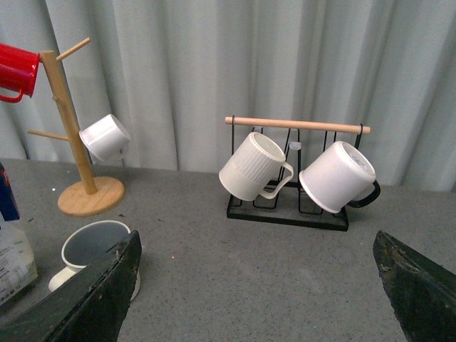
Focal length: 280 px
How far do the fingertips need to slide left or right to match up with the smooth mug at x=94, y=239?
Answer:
19.5 centimetres left
